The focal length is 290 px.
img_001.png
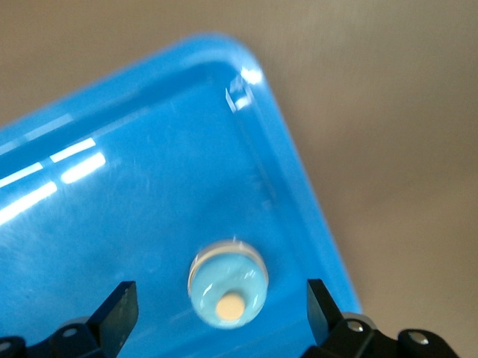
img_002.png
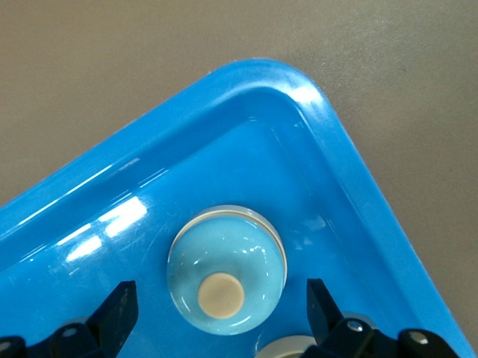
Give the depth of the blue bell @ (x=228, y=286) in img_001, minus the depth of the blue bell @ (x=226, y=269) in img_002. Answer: 7.6 cm
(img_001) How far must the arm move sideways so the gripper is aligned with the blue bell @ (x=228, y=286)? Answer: 0.2 cm right
